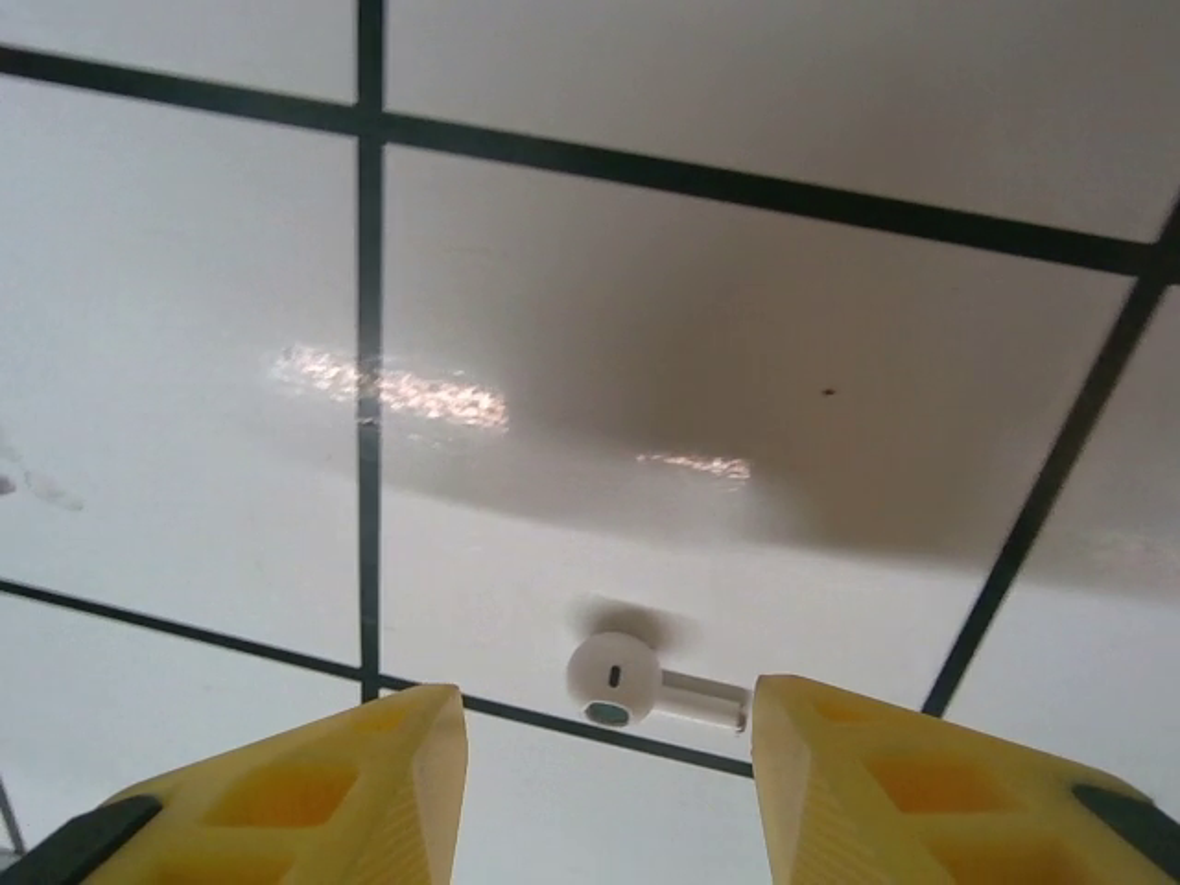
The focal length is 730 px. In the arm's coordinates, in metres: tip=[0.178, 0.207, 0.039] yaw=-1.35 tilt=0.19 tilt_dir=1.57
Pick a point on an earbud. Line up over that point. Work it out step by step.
Earbud: pixel (616, 683)
Going straight down, the gripper lands at: (637, 584)
Error right in the picture ≈ -0.002 m
Error up in the picture ≈ -0.015 m
Picture right, in the arm's axes = (cos(yaw), sin(yaw)) = (cos(-1.35), sin(-1.35)) = (0.219, -0.976)
Picture up, in the arm's axes = (-sin(yaw), cos(yaw)) = (0.976, 0.219)
Move = error right × picture right + error up × picture up = -0.002 × (0.219, -0.976) + (-0.015) × (0.976, 0.219) = (-0.015, -0.001) m
Target = tip + move = (0.178, 0.207) + (-0.015, -0.001) = (0.163, 0.206) m
Distance to move = √((-0.015)² + (-0.001)²) = 0.015 m
Lined up already (within 0.02 m)? 0.015 < 0.02, so yes
